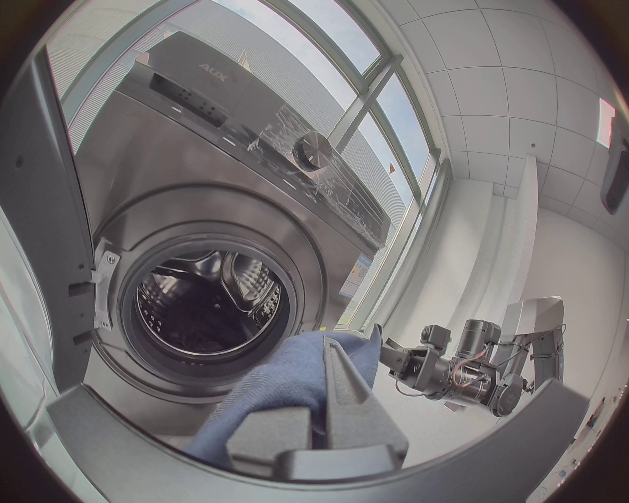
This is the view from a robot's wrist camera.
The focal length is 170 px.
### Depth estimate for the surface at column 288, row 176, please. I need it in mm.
234 millimeters

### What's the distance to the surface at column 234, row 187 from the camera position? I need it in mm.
205 millimeters

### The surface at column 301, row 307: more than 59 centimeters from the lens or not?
nope

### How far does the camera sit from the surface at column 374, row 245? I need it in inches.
15.8 inches

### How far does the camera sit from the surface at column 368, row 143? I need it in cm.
125.8 centimeters

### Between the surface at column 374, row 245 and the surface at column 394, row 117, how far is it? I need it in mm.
1728 millimeters

